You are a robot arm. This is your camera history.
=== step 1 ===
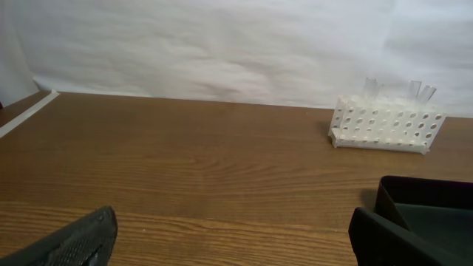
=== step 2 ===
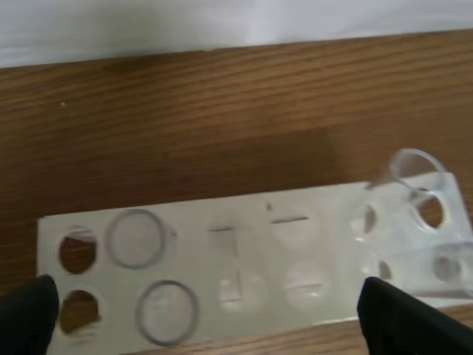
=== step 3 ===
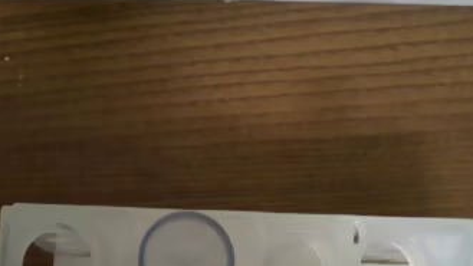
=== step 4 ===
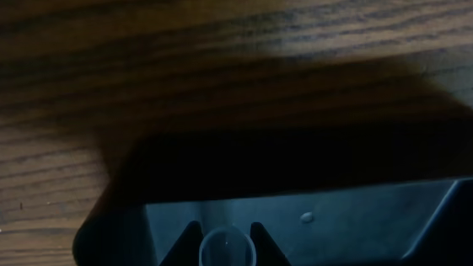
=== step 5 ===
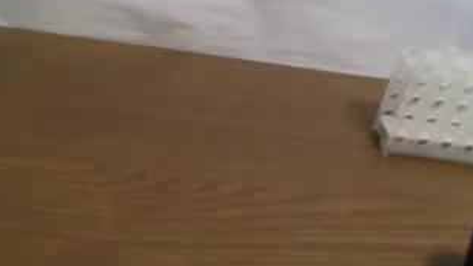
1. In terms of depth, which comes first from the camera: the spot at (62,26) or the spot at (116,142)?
It's the spot at (116,142).
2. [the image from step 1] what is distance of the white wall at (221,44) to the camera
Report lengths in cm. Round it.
The camera is 55 cm from the white wall at (221,44).
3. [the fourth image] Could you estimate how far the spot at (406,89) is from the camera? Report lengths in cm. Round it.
11 cm.
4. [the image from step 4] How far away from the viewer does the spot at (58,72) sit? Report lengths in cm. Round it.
The depth is 9 cm.
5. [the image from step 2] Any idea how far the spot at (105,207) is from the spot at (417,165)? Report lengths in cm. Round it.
That's roughly 22 cm.
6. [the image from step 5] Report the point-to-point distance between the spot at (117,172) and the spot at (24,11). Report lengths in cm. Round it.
About 30 cm apart.
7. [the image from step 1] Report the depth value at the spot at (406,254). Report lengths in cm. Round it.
It's about 6 cm away.
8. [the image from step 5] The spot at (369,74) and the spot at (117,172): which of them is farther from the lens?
My answer is the spot at (369,74).
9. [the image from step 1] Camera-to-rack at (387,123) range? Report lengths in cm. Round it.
Roughly 44 cm.
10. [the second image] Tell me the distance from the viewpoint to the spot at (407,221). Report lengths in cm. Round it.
Close to 15 cm.
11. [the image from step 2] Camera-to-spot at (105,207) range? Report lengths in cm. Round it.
It's roughly 21 cm from the lens.
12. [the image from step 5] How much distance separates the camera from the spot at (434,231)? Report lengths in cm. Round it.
Estimated at 41 cm.
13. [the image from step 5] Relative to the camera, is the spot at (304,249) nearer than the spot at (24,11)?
yep
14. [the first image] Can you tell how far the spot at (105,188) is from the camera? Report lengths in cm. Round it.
It's 35 cm away.
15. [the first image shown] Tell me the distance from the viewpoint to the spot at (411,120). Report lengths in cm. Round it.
The spot at (411,120) sits about 43 cm away.
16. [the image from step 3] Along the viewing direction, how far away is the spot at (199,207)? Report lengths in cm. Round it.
I'd estimate 21 cm.
